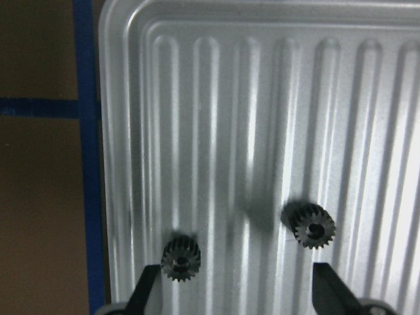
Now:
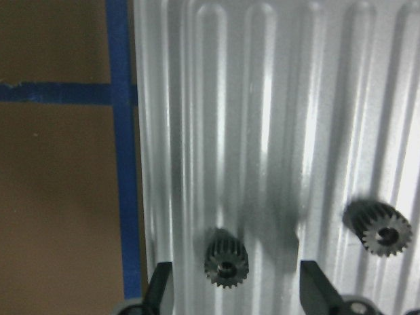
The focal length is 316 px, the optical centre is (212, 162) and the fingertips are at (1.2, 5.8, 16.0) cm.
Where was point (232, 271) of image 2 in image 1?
[186, 265]
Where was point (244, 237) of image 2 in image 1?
[197, 236]
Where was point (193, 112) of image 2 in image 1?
[150, 125]
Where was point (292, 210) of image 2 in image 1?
[238, 211]
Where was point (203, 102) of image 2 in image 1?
[160, 117]
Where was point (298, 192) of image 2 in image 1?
[243, 195]
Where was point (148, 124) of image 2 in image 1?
[111, 136]
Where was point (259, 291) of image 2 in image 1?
[212, 285]
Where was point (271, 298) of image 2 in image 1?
[223, 291]
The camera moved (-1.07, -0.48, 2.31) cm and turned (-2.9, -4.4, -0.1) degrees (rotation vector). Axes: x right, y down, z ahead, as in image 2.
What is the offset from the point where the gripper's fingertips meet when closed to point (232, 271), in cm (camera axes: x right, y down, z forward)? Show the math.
Same point in image 1: (186, 265)
Lens distortion: small
Without the rotation = (186, 265) rotated by (2.9, 4.4, 0.1) degrees = (210, 247)
Parallax in y = 247 - 271 = -24 px
Pixels from centre = 247 - 162 = 85 px
Depth = (focal length * move down - pixels from centre * move ahead) / parallax = (316 * (-0.48) - 85 * 2.31) / (-24) = (-151.68 - 196.35) / (-24) = -348.03 / (-24) = 14.5 cm
Right of the camera = (x - centre x) * depth / focal length = (232 - 212) * 14.5 / 316 = 0.9 cm
Down from the camera = (y - centre y) * depth / focal length = (271 - 162) * 14.5 / 316 = 5.0 cm
Offset = (right, down, depth) - fingertips = (0.9, 5.0, 14.5) - (1.2, 5.8, 16.0) = (-0.3, -0.8, -1.5) cm
Between the fingers? yes
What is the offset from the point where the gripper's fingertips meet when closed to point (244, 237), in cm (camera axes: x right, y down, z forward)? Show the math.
Same point in image 1: (197, 236)
Lens distortion: small
Without the rotation = (197, 236) rotated by (2.9, 4.4, 0.1) degrees = (221, 219)
Parallax in x = 221 - 244 = -23 px
Pixels from centre = 221 - 212 = 9 px
Depth = (focal length * move right - pixels from centre * move ahead) / parallax = (316 * (-1.07) - 9 * 2.31) / (-23) = (-338.12 - 20.79) / (-23) = -358.91 / (-23) = 15.6 cm
Right of the camera = (x - centre x) * depth / focal length = (244 - 212) * 15.6 / 316 = 1.6 cm
Down from the camera = (y - centre y) * depth / focal length = (237 - 162) * 15.6 / 316 = 3.7 cm
Offset = (right, down, depth) - fingertips = (1.6, 3.7, 15.6) - (1.2, 5.8, 16.0) = (0.4, -2.1, -0.4) cm
Between the fingers? no
